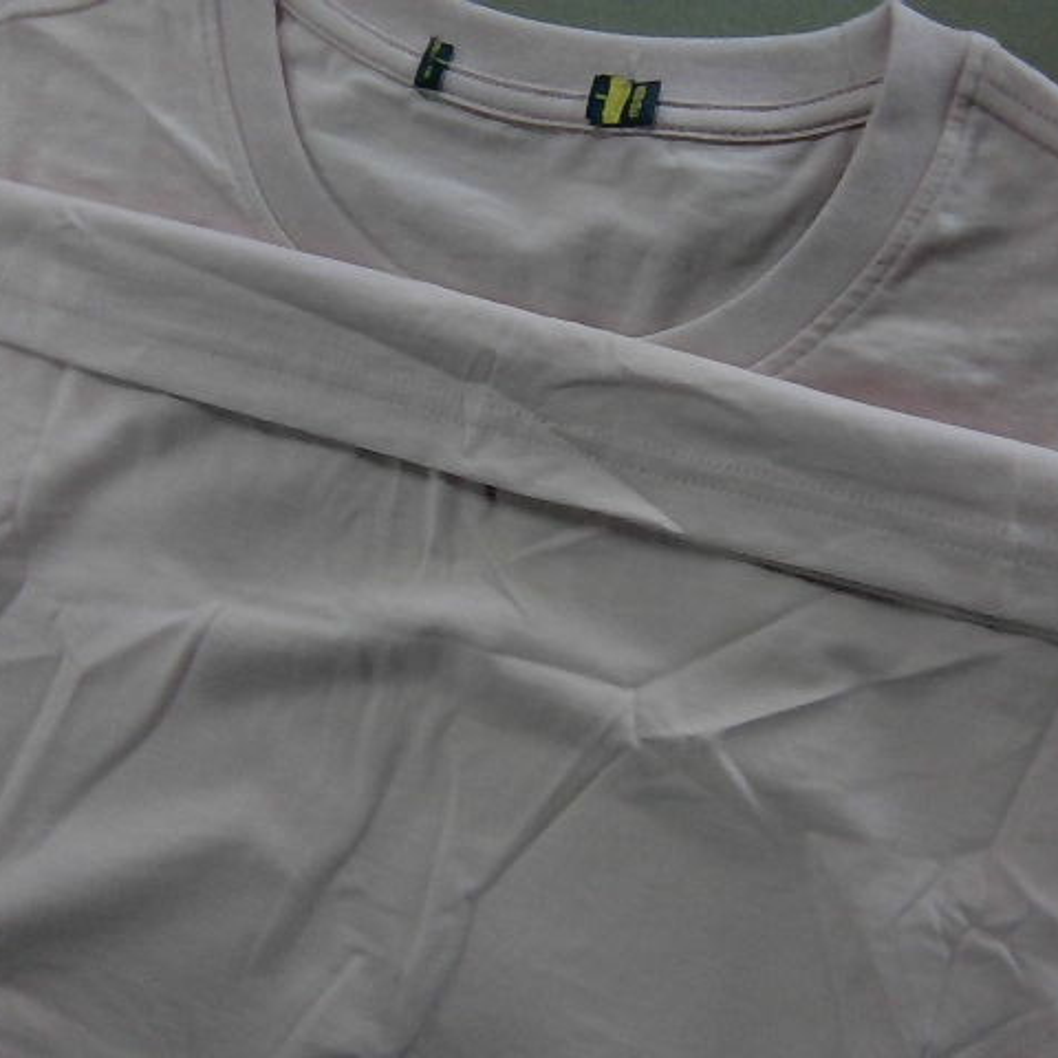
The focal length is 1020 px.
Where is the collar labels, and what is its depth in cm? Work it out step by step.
Pixel: (622, 100)
Opposite edges: (587, 101), (657, 101)
Apparent size = 657 - 587 = 70 px
Physical size ≈ 1.7 cm
Depth = focal length · physical size / apparent size = 1020 · 1.7 / 70 = 24.8 cm
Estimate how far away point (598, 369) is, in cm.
25.2
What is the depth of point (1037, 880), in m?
0.235
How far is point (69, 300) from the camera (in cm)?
28.3
